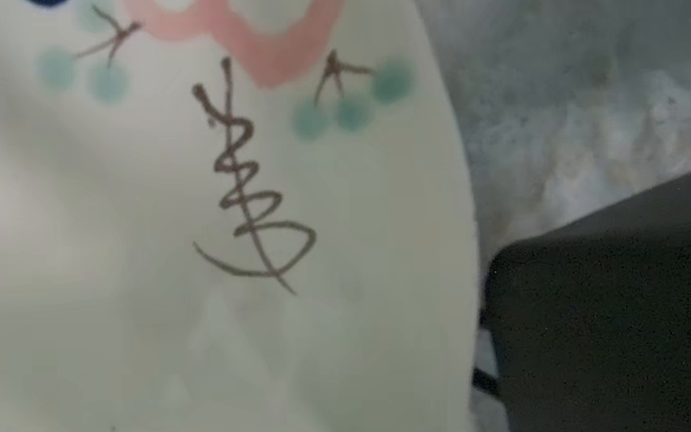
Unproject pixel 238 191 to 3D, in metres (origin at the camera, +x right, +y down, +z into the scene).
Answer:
(-0.021, -0.005, 0.107)

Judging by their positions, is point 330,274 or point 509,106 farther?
point 509,106

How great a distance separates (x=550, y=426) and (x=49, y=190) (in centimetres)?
10.1

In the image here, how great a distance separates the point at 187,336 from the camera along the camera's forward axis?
0.10 metres

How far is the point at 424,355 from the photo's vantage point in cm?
11.5

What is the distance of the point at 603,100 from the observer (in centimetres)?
16.9

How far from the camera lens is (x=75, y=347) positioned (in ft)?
0.30

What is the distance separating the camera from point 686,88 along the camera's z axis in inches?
7.25

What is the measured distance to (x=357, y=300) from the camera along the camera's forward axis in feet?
0.38

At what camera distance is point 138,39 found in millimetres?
98

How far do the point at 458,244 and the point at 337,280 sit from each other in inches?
0.92

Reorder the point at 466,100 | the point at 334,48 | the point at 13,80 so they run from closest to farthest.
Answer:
the point at 13,80, the point at 334,48, the point at 466,100

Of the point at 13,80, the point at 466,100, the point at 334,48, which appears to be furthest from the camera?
the point at 466,100

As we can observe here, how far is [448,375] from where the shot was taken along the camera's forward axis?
0.12 m

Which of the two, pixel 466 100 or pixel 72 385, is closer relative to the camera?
pixel 72 385

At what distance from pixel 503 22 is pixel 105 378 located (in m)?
0.12

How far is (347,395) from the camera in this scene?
0.370 ft

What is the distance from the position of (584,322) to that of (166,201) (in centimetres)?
7.4

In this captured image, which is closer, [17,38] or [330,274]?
[17,38]

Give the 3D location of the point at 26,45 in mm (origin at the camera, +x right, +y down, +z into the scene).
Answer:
(-56, -29, 88)

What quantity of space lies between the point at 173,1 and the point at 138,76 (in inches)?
0.57

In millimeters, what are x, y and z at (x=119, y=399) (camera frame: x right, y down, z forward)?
(-43, 33, 95)
